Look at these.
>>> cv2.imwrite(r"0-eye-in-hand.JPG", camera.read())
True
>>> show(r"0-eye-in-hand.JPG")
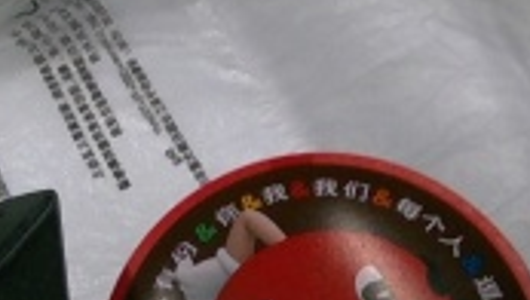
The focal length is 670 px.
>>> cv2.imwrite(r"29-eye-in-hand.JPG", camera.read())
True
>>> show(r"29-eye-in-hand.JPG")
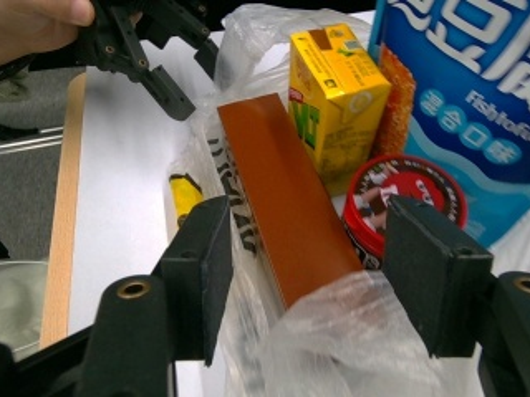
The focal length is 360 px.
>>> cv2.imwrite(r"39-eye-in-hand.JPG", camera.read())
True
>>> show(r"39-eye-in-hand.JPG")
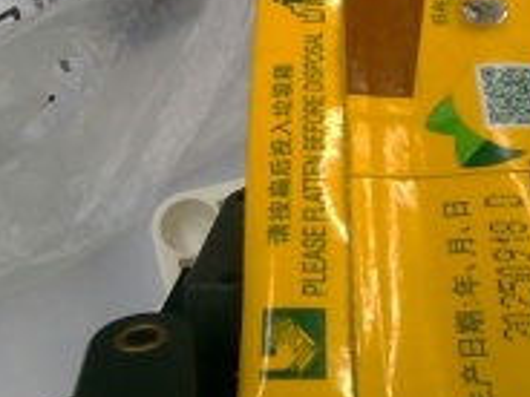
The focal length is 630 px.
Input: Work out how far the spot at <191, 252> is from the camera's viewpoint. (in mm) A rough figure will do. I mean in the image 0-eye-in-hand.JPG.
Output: Roughly 98 millimetres
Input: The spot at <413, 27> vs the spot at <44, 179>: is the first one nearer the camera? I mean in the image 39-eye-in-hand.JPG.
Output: Yes
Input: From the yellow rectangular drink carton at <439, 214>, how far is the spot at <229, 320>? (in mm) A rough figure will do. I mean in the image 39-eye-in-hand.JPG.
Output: Roughly 29 millimetres
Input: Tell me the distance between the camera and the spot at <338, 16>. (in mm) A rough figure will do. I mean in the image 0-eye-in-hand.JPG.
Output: Roughly 218 millimetres
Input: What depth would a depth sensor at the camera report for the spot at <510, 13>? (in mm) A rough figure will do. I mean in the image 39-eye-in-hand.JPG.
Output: Roughly 83 millimetres
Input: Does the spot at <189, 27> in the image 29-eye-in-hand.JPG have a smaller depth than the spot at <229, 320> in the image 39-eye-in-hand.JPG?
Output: No
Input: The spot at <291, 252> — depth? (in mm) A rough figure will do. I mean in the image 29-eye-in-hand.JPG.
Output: Roughly 206 millimetres
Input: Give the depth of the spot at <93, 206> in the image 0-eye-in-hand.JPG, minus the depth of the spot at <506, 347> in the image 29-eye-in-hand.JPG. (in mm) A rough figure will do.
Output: 125 millimetres
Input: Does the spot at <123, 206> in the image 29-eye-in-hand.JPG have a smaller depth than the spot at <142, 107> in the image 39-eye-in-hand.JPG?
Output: No
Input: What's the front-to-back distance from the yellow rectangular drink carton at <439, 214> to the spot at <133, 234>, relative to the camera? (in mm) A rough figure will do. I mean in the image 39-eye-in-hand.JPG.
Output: Roughly 184 millimetres
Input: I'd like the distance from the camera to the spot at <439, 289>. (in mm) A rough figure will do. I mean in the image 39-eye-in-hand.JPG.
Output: Roughly 70 millimetres
